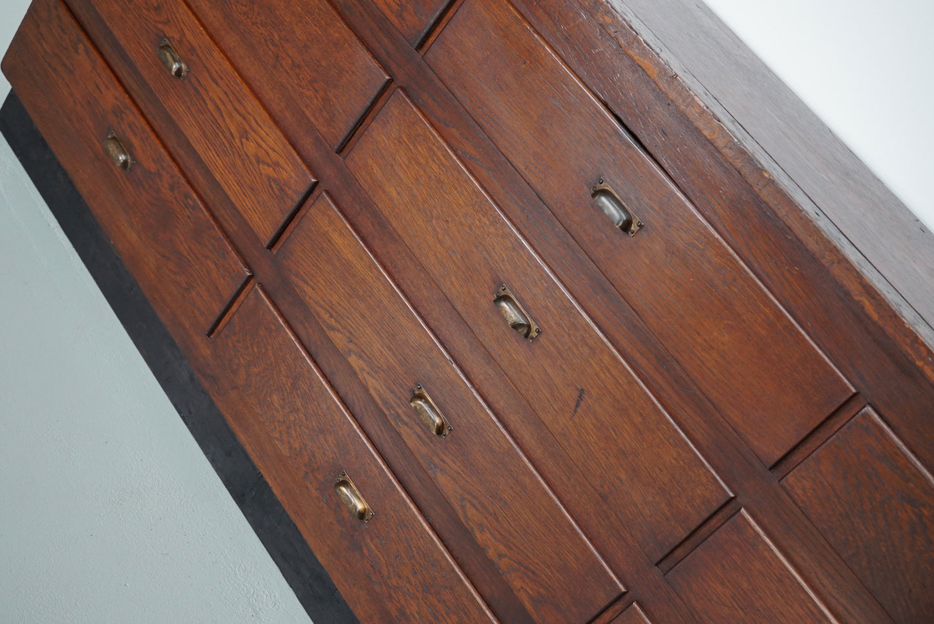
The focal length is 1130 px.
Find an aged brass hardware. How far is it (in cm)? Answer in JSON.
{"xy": [615, 208], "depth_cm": 127.6}
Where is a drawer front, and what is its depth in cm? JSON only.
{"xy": [560, 348], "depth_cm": 134.6}
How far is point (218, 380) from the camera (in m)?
1.713
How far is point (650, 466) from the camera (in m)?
1.294
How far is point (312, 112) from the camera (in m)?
1.517
